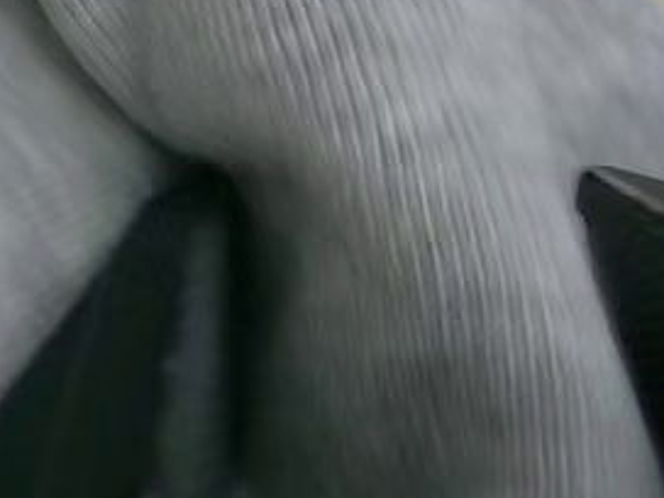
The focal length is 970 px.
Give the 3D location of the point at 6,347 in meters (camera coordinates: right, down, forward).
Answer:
(-0.025, 0.007, 0.073)

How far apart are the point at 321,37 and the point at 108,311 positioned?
0.026 meters

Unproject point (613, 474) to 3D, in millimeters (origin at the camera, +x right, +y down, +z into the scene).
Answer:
(19, 15, 69)

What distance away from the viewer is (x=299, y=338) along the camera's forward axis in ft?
0.259

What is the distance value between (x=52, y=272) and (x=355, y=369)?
0.025m

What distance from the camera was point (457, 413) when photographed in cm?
7.1

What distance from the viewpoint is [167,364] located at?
0.218 feet

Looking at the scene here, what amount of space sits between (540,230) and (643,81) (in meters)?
0.055

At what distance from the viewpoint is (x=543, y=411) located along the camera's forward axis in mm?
69

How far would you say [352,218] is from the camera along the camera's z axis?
74 millimetres

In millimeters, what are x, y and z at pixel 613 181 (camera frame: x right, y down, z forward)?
(25, -6, 87)

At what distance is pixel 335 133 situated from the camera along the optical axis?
0.073 metres

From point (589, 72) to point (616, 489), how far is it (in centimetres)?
5.9

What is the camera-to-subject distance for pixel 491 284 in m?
0.071

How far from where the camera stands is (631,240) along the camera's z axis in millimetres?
78

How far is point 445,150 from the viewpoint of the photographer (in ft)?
0.239

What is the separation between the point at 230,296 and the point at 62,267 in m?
0.014

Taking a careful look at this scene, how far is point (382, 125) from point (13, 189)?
3.1 cm
